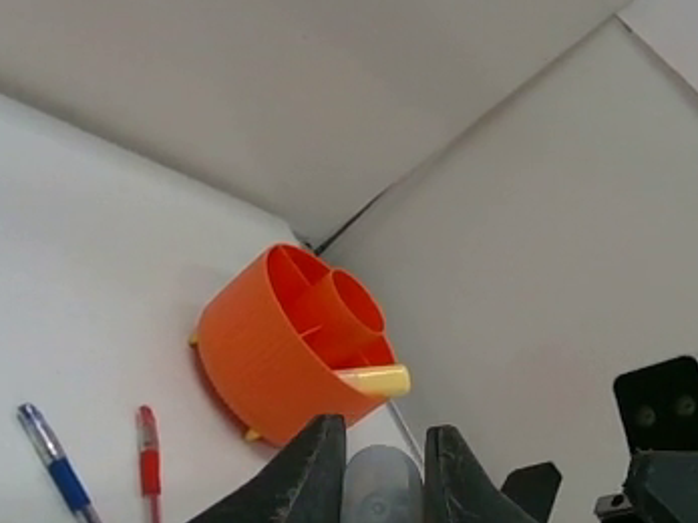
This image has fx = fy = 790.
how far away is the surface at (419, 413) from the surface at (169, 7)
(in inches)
20.6

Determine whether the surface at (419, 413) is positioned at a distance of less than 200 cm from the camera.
Yep

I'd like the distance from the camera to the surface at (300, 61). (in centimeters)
77.0

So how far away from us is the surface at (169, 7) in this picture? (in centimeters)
66.2

